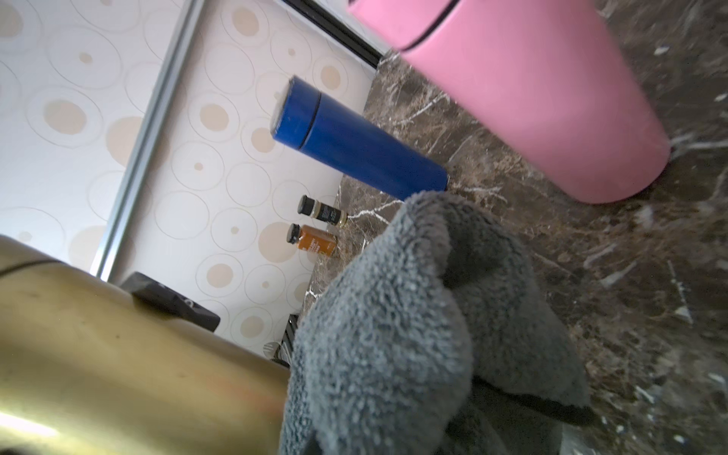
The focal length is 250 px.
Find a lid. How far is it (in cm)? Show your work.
Position in the image: (294, 112)
Edge pixels: (276, 105), (313, 119)
Size in pixels = sqrt((313 - 276)**2 + (119 - 105)**2) = 40 px
Real size ~ 3.7 cm
Depth = focal length * real size / size in pixels = 250 * 3.7 / 40 = 23.1 cm
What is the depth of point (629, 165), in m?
0.159
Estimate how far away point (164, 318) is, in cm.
12.4
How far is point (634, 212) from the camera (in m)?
0.177
